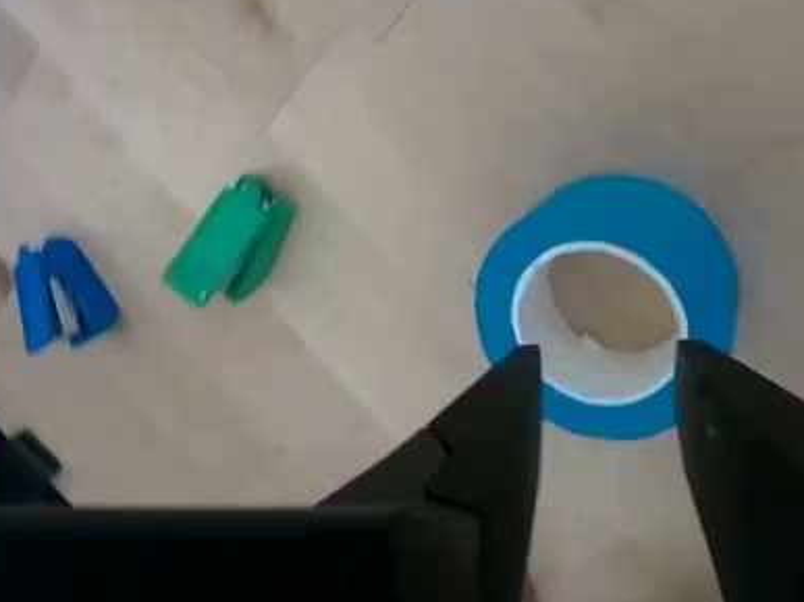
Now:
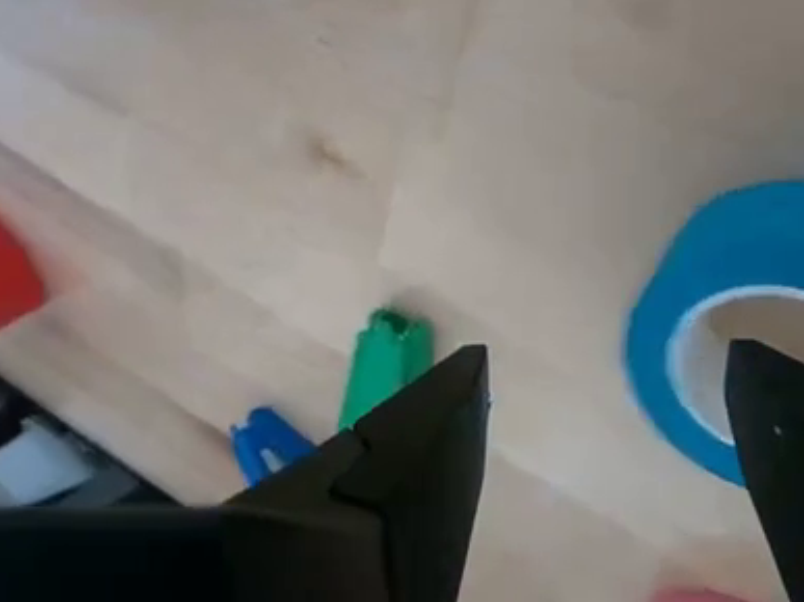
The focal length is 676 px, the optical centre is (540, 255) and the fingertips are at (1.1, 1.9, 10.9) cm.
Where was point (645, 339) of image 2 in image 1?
[497, 270]
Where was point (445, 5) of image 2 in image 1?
out of view
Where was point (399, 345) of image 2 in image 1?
[262, 214]
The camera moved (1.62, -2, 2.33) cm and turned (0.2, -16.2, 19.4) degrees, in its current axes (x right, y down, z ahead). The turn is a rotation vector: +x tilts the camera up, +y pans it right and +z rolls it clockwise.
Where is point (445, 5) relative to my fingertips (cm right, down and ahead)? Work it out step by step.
Match in image 1: out of view, so can't triangulate
Depth by eye ~ 14.9 cm
Right of the camera = (x - centre x) * depth / focal length = (445 - 540) * 14.9 / 676 = -2.1 cm
Down from the camera = (y - centre y) * depth / focal length = (5 - 255) * 14.9 / 676 = -5.5 cm
Offset = (right, down, depth) - fingertips = (-2.1, -5.5, 14.9) - (1.1, 1.9, 10.9) = (-3.2, -7.4, 4.0) cm
Is that point where the fingertips would close? no
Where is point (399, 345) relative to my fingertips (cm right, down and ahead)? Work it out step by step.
Match in image 1: (262, 214)
Lens distortion: small
Without the rotation = (262, 214) rotated by (-0.2, 16.2, -19.4) degrees = (466, 276)
Shift in y = 276 - 345 = -69 px
Pixels from centre = 276 - 255 = 21 px
Depth = (focal length * move down - pixels from centre * move ahead) / shift = (676 * (-2) - 21 * 2.33) / (-69) = (-1352 - 48.93) / (-69) = -1400.93 / (-69) = 20.3 cm
Right of the camera = (x - centre x) * depth / focal length = (399 - 540) * 20.3 / 676 = -4.2 cm
Down from the camera = (y - centre y) * depth / focal length = (345 - 255) * 20.3 / 676 = 2.7 cm
Offset = (right, down, depth) - fingertips = (-4.2, 2.7, 20.3) - (1.1, 1.9, 10.9) = (-5.3, 0.8, 9.4) cm
Is that point where the fingertips would close? no
